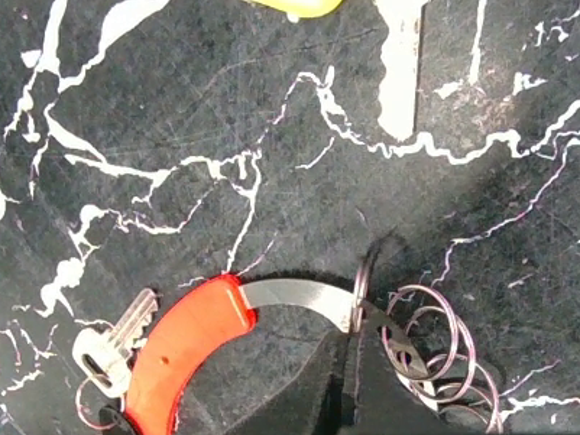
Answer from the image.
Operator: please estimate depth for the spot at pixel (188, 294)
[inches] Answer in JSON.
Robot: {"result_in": 7.2}
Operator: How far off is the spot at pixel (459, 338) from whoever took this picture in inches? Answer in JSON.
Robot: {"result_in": 5.7}
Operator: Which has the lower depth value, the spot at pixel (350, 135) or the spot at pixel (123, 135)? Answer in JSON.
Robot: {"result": "spot at pixel (350, 135)"}
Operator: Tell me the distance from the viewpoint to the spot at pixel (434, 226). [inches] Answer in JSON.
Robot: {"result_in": 5.5}
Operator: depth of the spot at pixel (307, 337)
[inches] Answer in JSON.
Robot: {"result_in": 6.7}
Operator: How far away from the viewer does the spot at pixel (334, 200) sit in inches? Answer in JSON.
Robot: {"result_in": 5.9}
